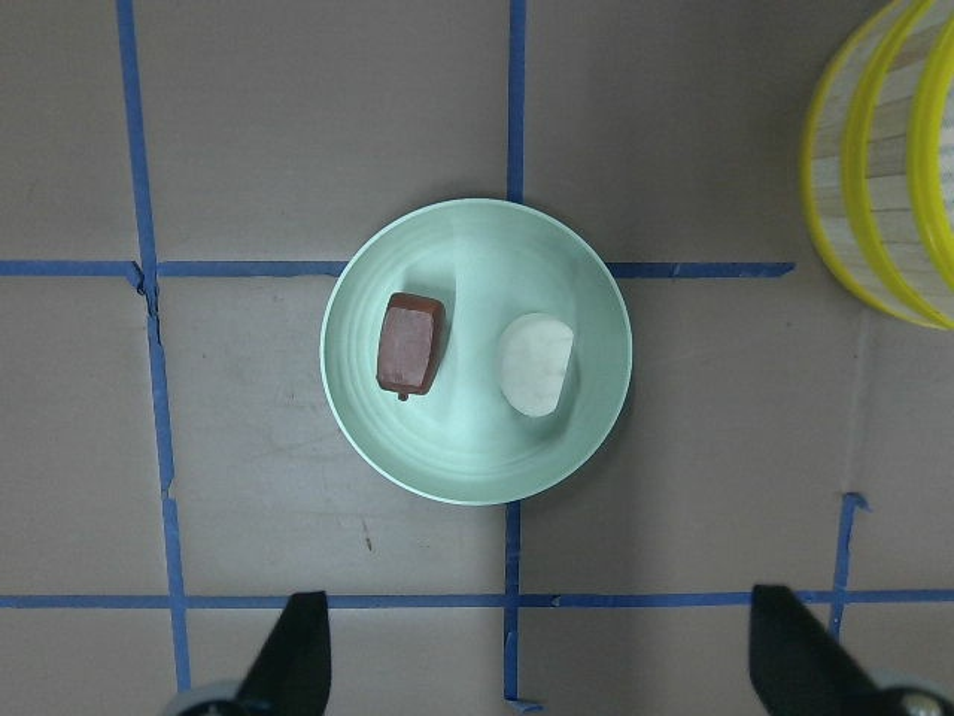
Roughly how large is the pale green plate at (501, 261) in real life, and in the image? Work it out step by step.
Physical size ≈ 19.7 cm
Opposite edges: (367, 460), (584, 243)
Size in the image = √((584 − 367)² + (460 − 243)²) = 307 px
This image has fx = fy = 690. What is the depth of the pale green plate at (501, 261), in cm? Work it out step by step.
Depth = focal length × physical size / size in the image = 690 × 19.7 / 307 = 44.3 cm
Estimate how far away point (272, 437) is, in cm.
47.4
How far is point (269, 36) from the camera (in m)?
0.423
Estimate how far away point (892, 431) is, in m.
0.483
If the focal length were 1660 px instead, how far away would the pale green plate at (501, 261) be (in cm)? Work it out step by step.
Depth = focal length × physical size / size in the image = 1660 × 19.7 / 307 = 106.5 cm
